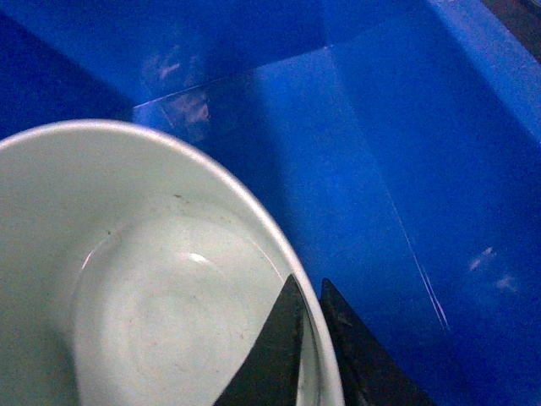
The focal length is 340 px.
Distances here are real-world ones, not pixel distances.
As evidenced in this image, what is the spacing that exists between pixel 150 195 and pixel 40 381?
75 millimetres

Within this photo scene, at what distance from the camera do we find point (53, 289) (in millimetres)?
119

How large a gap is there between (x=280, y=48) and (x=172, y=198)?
0.36 metres

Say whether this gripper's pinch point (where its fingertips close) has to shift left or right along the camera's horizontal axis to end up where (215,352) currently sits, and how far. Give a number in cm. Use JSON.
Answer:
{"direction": "left", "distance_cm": 2.9}

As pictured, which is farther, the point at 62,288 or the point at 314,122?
the point at 314,122

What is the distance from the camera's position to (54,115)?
0.37 m

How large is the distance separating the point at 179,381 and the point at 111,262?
0.160 feet

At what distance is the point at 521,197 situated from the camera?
0.408ft

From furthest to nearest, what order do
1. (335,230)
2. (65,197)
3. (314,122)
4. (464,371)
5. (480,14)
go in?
(314,122), (335,230), (464,371), (480,14), (65,197)

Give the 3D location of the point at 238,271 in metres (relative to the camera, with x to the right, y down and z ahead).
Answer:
(-0.013, 0.021, 0.112)

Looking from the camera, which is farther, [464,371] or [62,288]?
[464,371]

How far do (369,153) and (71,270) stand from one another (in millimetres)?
274

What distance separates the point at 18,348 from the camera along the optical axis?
0.385 ft

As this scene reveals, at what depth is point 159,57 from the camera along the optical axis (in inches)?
15.80

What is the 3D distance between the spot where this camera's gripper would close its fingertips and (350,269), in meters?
0.18

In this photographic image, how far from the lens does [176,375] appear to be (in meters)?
0.11

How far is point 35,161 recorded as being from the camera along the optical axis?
95 mm

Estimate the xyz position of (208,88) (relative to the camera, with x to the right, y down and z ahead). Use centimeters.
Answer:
(-8.8, -15.6, 43.5)

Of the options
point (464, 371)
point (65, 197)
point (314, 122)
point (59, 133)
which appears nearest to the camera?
point (59, 133)

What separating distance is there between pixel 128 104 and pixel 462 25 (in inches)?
16.20

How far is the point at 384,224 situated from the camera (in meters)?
0.29

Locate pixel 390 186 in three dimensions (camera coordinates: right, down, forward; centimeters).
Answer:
(9.8, -2.0, 29.3)

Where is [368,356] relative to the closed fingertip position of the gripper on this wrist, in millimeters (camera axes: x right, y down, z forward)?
(10, 7, -32)

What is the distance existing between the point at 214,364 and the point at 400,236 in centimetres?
20.9

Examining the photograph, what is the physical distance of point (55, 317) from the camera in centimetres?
12.1

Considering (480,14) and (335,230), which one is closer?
(480,14)

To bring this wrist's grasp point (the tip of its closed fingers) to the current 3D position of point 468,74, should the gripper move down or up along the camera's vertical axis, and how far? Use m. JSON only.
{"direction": "up", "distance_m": 0.079}
